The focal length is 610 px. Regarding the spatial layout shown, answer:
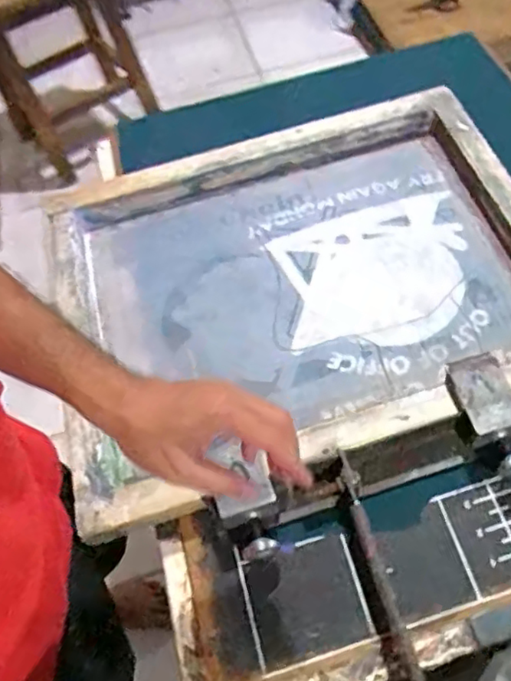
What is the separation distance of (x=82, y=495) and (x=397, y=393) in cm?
33.6

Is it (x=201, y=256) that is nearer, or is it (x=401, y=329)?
(x=401, y=329)

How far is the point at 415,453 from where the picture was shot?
605 millimetres

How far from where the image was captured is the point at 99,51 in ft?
6.773

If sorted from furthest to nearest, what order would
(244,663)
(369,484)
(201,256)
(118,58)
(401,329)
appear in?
(118,58), (201,256), (401,329), (369,484), (244,663)

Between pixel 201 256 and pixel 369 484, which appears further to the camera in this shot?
pixel 201 256

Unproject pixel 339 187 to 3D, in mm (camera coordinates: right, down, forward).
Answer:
(115, -208, 836)

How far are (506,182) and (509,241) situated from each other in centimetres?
7.9

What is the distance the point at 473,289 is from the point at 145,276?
41.4cm

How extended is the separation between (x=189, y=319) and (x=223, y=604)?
1.098ft

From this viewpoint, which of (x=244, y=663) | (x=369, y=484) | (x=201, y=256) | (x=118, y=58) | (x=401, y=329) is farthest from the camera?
(x=118, y=58)

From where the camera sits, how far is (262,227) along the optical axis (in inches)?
32.09

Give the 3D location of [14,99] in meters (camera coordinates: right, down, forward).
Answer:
(-0.755, -0.758, 2.055)

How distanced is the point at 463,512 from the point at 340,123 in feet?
1.847

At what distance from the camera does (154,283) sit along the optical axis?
80.8cm

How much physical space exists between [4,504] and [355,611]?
1.039 feet

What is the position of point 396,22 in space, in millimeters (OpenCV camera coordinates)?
(501, -1120, 2164)

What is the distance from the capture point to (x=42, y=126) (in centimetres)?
202.6

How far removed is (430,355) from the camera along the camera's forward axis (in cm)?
66.4

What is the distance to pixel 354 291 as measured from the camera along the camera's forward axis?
73.1 centimetres

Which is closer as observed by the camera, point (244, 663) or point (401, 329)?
point (244, 663)

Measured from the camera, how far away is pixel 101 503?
0.602 meters

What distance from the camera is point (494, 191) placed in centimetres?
74.1
